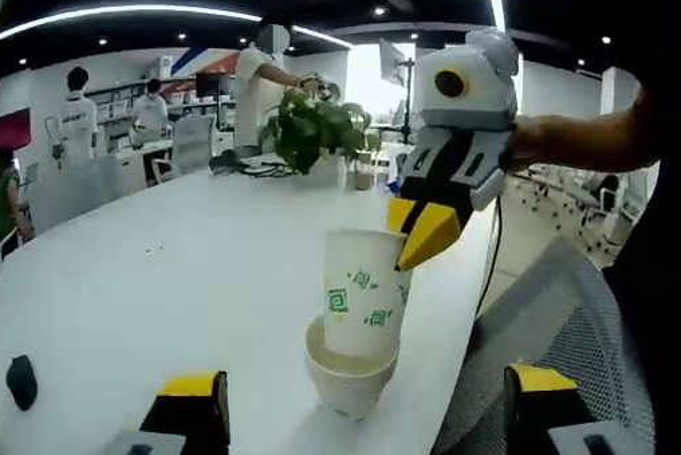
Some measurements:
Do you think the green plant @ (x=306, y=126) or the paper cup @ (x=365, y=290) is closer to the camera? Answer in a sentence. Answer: The paper cup is nearer.
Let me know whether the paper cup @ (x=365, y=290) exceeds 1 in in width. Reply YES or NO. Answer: YES
